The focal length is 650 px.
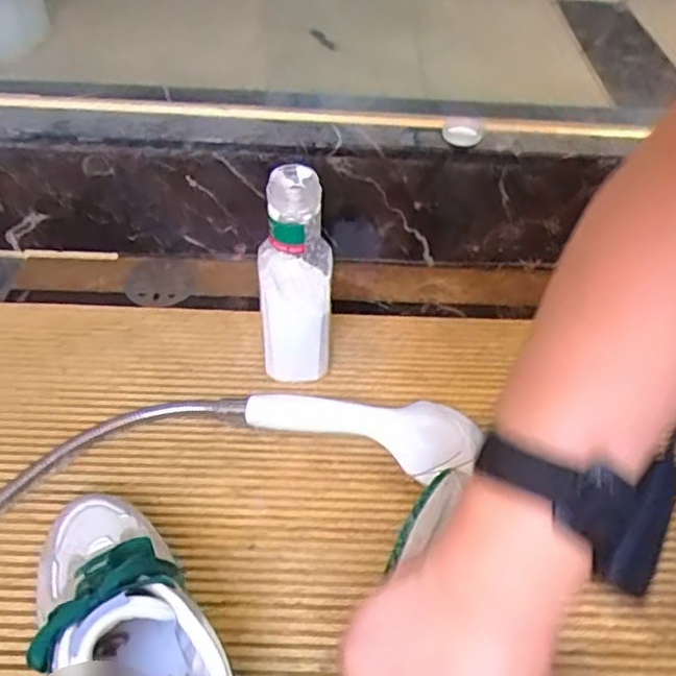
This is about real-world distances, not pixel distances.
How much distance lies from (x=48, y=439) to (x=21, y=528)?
8.2 centimetres

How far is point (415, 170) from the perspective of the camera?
25.96 inches

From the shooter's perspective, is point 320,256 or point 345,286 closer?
point 320,256

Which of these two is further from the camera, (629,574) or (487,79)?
(487,79)

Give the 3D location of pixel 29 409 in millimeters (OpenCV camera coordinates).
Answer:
(-266, 62, 560)

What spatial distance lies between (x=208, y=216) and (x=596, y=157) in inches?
15.86

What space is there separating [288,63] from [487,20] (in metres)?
0.599

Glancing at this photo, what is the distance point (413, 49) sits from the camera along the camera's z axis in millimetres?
1523

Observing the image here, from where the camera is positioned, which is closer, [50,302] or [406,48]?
[50,302]

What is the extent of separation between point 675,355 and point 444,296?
0.462 meters

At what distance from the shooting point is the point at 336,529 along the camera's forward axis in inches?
19.70

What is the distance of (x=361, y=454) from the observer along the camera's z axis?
21.56 inches

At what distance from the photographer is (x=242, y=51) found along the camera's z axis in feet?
4.044

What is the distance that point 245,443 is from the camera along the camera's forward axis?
0.544m

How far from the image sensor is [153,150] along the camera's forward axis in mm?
627

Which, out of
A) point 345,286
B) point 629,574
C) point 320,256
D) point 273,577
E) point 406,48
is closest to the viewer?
point 629,574

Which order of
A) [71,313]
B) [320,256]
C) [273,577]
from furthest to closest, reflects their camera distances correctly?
[71,313]
[320,256]
[273,577]

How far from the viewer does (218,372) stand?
1.979 ft

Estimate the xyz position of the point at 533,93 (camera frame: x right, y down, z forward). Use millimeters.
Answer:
(528, -661, 1752)

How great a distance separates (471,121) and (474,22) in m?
1.080

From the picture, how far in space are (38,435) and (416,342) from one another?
35.4 cm

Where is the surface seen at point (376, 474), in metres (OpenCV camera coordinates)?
(0.031, 0.113, 0.536)

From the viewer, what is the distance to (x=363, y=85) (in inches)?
59.61
